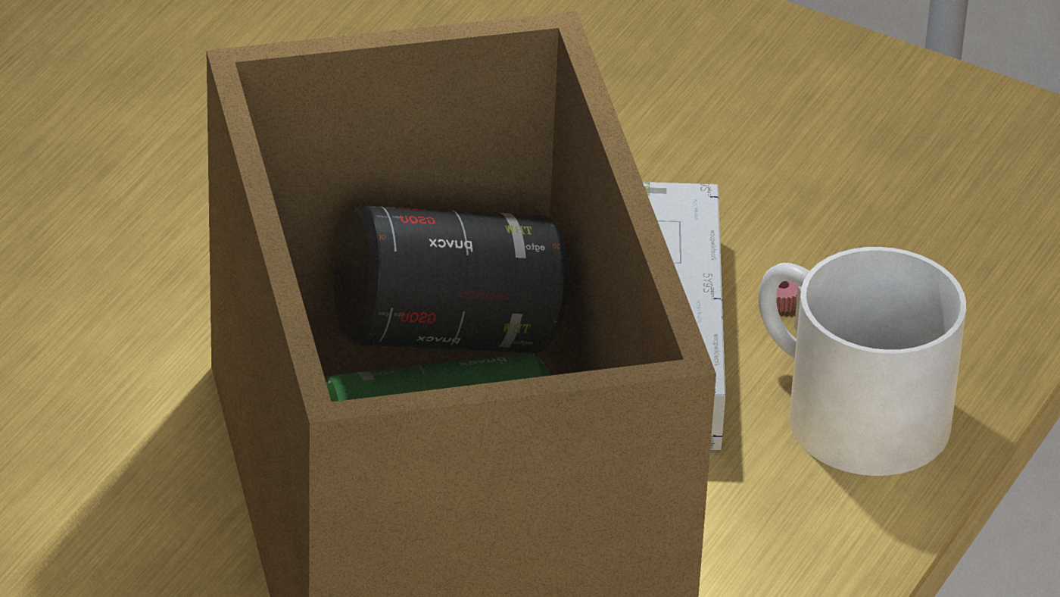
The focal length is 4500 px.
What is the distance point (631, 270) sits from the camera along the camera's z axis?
7.482 feet

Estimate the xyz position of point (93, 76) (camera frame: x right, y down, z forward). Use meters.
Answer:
(-0.263, -0.134, 2.706)

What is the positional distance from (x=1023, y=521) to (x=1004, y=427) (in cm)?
95.2

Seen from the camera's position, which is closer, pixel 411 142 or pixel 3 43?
pixel 411 142

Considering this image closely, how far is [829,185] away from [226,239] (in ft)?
1.430

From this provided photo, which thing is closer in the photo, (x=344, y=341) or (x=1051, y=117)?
(x=344, y=341)

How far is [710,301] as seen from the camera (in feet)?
8.199

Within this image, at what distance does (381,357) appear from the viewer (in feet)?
8.237

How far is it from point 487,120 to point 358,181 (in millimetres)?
78

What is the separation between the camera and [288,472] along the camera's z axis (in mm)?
2237

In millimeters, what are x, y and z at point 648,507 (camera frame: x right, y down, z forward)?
(59, 103, 2226)

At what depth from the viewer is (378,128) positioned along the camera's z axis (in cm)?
240.6

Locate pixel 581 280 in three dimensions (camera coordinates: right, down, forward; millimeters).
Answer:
(28, -10, 2406)

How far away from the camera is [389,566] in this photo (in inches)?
87.11

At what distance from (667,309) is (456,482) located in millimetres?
136

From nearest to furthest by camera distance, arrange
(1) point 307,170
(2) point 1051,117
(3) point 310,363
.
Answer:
1. (3) point 310,363
2. (1) point 307,170
3. (2) point 1051,117

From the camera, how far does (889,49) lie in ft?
9.032

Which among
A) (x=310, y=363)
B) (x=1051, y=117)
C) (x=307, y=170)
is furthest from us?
(x=1051, y=117)

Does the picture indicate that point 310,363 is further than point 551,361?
No

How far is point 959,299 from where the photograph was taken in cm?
243.6

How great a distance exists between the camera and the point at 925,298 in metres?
2.473

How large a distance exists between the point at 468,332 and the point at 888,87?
45.3 cm

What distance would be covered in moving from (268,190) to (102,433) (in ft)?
0.808
